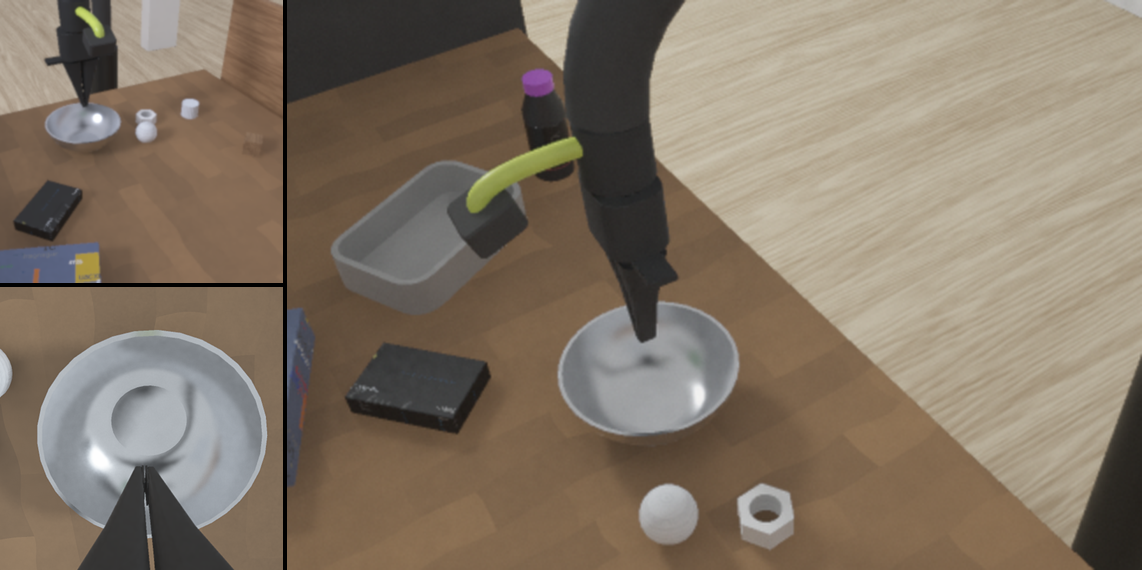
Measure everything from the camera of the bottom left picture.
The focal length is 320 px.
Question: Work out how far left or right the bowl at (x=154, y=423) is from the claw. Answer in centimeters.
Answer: right by 1.1 cm

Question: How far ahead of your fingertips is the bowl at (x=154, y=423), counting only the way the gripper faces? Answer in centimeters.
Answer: about 8.0 cm

